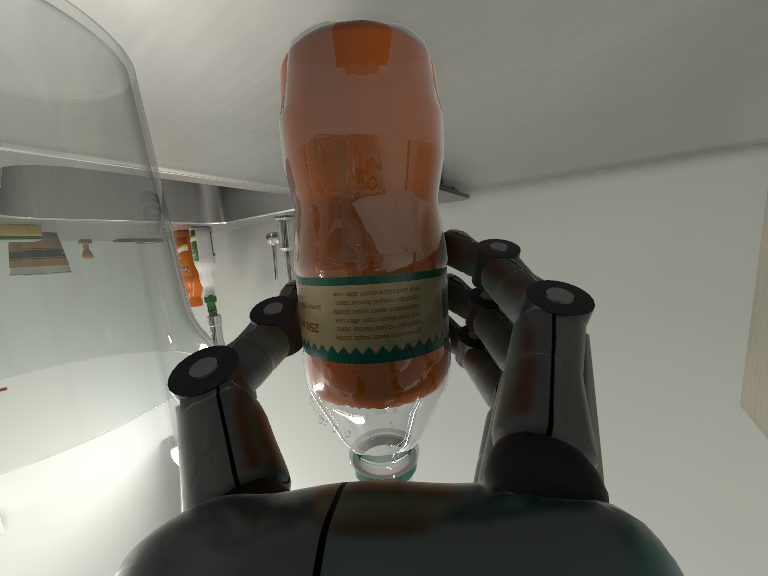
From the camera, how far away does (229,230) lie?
1.008 meters

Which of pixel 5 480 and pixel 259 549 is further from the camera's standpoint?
pixel 5 480

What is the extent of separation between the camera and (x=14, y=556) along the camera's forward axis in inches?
51.21

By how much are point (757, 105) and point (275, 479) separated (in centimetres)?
37.8

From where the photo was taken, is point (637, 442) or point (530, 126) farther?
point (637, 442)

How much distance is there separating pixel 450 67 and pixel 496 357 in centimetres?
14.5

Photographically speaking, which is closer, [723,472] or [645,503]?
[723,472]

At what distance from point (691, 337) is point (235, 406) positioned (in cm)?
51.6

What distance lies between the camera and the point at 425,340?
91 millimetres

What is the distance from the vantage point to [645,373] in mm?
394

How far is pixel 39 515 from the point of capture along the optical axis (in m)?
1.355

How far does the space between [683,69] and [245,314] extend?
3.646 feet

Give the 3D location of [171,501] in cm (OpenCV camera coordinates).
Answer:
(-131.8, 132.4, 178.5)

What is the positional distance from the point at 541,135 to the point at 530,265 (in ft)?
0.820

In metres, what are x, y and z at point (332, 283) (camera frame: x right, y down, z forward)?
(-0.015, -0.001, 0.085)

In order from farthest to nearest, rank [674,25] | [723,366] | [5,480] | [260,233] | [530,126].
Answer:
[5,480] > [260,233] > [723,366] > [530,126] > [674,25]

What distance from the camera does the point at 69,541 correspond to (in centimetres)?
143.8

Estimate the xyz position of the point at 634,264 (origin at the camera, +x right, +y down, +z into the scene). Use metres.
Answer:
(0.335, -0.031, 0.385)

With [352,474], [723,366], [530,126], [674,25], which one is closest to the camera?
[674,25]

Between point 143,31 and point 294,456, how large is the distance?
1107 mm

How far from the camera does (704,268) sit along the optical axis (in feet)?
1.139

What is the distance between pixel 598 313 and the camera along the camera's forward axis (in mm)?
416

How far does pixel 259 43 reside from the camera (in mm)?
122
